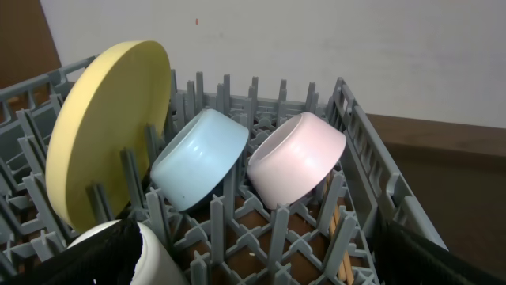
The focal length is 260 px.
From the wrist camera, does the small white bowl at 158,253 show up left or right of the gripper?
Left, no doubt.
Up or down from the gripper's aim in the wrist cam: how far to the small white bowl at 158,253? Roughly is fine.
Around 6 centimetres down, I think.
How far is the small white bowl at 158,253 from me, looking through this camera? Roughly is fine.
Estimated at 15 centimetres.
